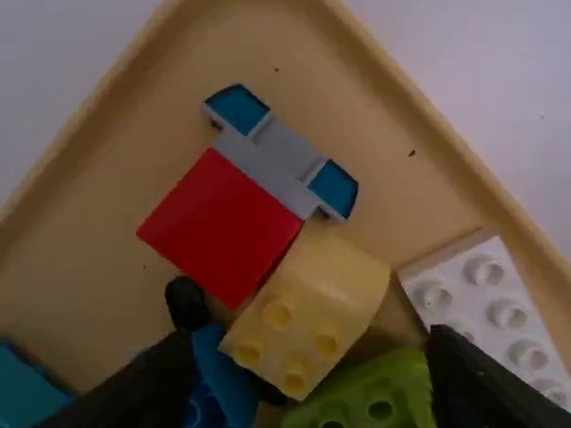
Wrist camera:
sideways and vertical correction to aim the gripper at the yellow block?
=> 1 mm to the right, then 5 mm up
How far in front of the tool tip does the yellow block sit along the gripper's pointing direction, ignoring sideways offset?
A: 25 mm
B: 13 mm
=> B
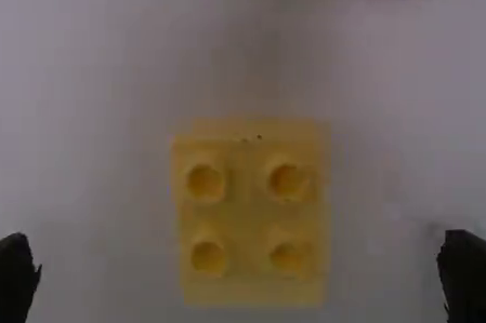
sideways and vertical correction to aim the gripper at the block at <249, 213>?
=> 2 mm to the right, then 11 mm up
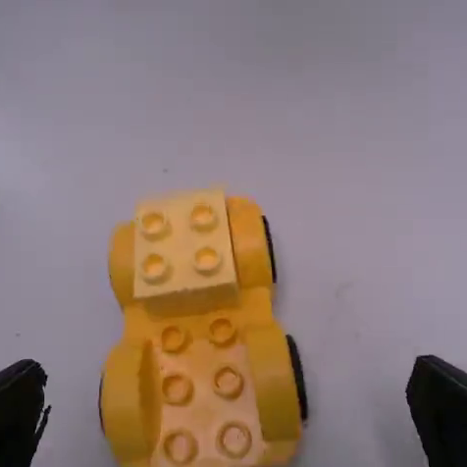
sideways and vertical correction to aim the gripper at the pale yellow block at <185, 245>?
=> 14 mm to the left, then 17 mm up
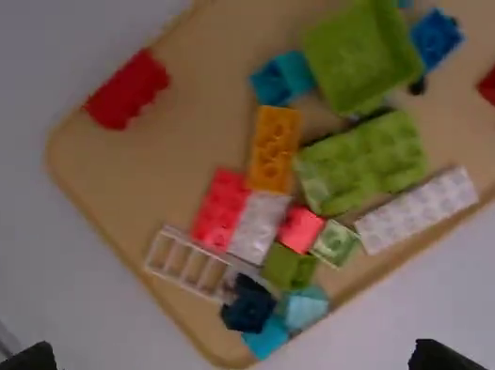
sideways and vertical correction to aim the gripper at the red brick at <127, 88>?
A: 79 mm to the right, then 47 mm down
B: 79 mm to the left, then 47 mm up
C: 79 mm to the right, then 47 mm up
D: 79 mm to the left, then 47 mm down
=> B
